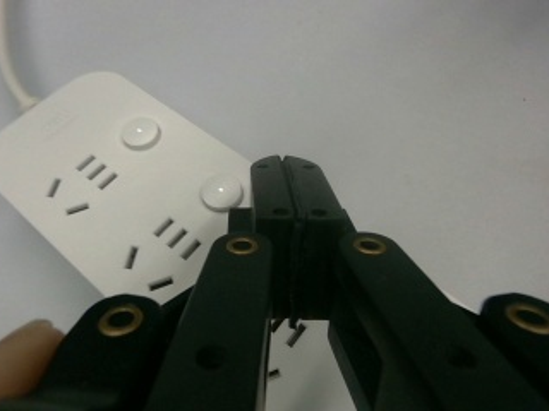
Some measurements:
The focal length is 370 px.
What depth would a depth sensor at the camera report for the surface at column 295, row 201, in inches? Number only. 3.7
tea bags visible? No
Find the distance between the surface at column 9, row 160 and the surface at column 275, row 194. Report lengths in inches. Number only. 4.4
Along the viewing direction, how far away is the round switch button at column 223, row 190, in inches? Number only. 5.2
